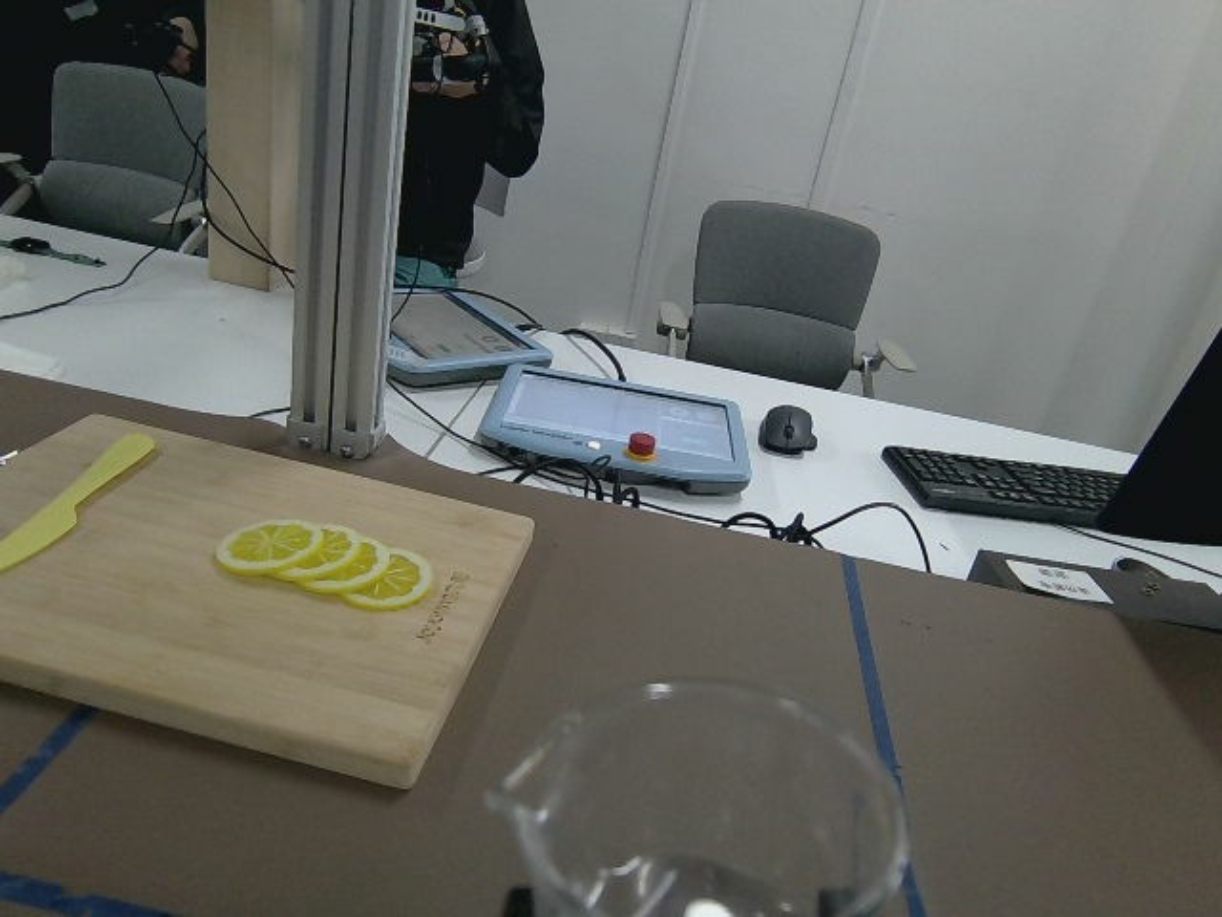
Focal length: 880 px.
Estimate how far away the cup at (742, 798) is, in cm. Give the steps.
Real size ≈ 20.9 cm
Edge pixels: (487, 798), (900, 798)
Size in the image = 900 - 487 = 413 px
Distance = focal length · real size / size in the image = 880 · 20.9 / 413 = 44.5 cm
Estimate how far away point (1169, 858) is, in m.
0.46
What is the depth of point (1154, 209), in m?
2.32
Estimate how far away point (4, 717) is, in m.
0.40
